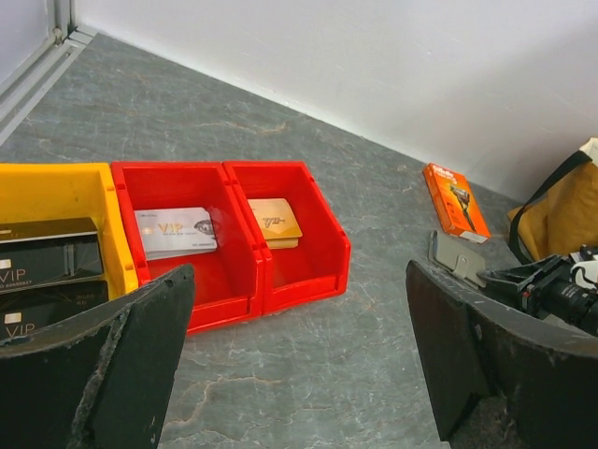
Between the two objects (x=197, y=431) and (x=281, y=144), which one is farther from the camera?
(x=281, y=144)

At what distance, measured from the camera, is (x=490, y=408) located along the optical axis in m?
0.083

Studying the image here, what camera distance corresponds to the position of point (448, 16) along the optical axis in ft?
2.070

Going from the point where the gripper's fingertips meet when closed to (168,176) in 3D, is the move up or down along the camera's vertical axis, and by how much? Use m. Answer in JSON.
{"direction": "up", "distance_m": 0.074}

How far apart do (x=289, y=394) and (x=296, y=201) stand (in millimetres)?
245

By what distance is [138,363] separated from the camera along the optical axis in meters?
0.097

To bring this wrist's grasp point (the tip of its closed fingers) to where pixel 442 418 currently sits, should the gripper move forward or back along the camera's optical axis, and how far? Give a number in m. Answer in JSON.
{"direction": "back", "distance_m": 0.038}

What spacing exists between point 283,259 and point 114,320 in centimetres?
39.8

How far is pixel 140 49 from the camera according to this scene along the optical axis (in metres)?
0.630

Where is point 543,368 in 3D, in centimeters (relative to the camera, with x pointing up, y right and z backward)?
(-2.5, 4.3, -6.5)

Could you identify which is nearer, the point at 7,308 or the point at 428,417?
the point at 7,308

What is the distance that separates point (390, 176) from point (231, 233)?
16.46 inches

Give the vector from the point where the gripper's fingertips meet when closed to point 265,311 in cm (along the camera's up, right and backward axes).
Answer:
(-7.3, -4.0, -24.5)

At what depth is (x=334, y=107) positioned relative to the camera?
754mm

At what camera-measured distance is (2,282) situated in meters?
0.307

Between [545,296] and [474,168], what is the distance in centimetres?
42.8

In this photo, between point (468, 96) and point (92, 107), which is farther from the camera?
point (468, 96)

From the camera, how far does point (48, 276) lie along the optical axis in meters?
0.325

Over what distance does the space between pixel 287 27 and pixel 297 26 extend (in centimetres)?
1.8

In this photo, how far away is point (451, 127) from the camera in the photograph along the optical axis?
796 millimetres

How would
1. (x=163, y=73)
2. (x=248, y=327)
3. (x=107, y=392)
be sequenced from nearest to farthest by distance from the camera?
(x=107, y=392) < (x=248, y=327) < (x=163, y=73)

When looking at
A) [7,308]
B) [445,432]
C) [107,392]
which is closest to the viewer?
[107,392]

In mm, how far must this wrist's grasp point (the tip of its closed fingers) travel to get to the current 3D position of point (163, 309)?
55

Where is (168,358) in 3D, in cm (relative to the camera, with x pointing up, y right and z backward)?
(-4.3, -4.4, -11.9)

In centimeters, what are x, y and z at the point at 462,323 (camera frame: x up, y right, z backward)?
(-2.6, 4.2, -9.7)

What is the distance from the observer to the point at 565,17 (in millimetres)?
637

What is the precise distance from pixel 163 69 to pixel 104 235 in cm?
38.6
